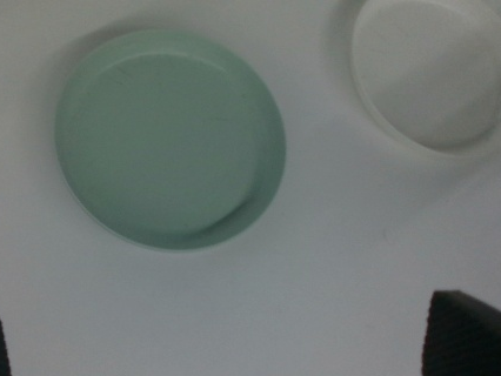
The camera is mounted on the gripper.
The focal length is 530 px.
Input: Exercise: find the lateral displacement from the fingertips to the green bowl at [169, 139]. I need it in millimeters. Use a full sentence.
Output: The left/right displacement of the green bowl at [169, 139] relative to the tool tip is 21 millimeters left.
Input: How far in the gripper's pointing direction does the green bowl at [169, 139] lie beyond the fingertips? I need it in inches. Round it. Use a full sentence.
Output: The forward distance from the fingertips along the gripper's axis to the green bowl at [169, 139] is 13 inches.
